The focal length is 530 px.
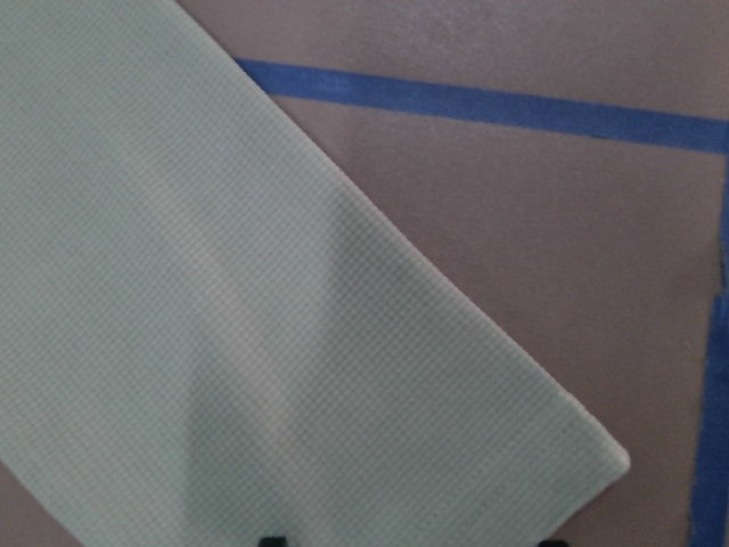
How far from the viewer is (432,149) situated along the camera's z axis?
160mm

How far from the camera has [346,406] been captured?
153mm

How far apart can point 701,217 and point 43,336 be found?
200mm

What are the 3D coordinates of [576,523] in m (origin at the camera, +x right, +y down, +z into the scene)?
(0.059, 0.070, 0.146)

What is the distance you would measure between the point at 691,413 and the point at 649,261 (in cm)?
4.4

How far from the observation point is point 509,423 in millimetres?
149

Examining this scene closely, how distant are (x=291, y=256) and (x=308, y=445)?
0.055 metres

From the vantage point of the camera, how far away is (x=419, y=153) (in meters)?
0.160

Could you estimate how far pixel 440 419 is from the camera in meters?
0.151

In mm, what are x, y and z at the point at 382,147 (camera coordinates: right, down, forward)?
(5, -38, 161)

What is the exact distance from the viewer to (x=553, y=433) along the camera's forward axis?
5.84 inches

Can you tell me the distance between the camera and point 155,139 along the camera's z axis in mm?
165

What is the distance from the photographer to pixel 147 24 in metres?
0.169

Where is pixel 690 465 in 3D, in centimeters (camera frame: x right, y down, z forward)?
(9.1, 5.4, 14.7)

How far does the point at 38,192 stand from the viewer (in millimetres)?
166

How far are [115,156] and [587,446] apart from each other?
0.165m

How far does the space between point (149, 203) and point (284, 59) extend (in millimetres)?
61

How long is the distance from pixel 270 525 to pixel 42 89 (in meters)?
0.154
